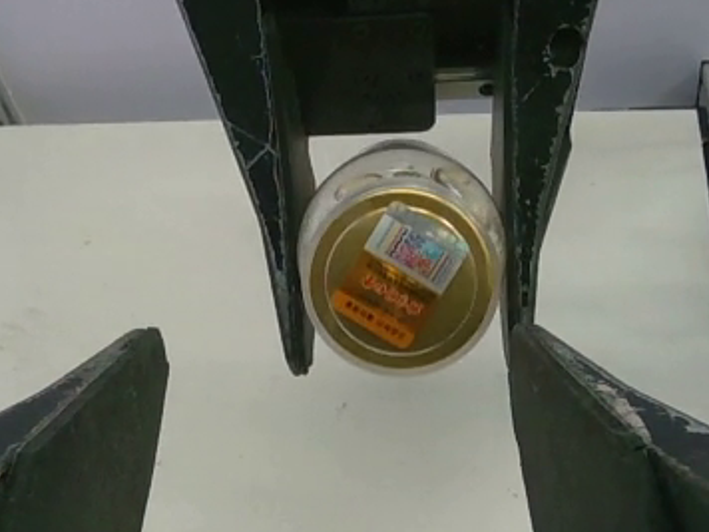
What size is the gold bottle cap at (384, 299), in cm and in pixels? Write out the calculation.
Real size ≈ 3.8 cm
Endpoints: (336, 348), (468, 215)
Apparent size = √((468 - 336)² + (348 - 215)²) = 187 px
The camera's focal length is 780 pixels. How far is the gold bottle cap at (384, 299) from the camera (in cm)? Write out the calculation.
Depth = focal length × real size / apparent size = 780 × 3.8 / 187 = 15.9 cm
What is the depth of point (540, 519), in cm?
12.4
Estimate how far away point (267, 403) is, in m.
0.449
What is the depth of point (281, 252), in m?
0.190
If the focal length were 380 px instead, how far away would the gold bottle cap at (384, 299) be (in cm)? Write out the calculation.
Depth = focal length × real size / apparent size = 380 × 3.8 / 187 = 7.7 cm
